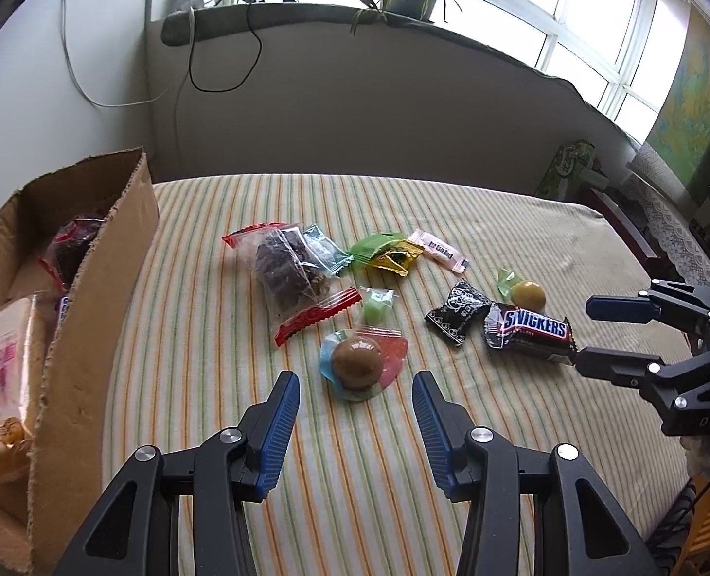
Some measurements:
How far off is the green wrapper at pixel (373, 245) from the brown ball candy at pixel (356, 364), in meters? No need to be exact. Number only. 0.09
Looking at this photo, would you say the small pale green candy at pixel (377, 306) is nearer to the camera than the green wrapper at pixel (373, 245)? yes
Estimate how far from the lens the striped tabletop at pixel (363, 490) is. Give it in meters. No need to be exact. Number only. 0.11
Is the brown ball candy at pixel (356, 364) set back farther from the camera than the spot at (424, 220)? no
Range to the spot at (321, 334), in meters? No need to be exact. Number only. 0.16
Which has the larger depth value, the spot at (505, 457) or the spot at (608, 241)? spot at (608, 241)
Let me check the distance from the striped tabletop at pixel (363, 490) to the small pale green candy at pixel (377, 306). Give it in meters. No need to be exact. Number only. 0.10
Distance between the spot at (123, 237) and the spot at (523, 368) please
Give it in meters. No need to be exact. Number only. 0.26
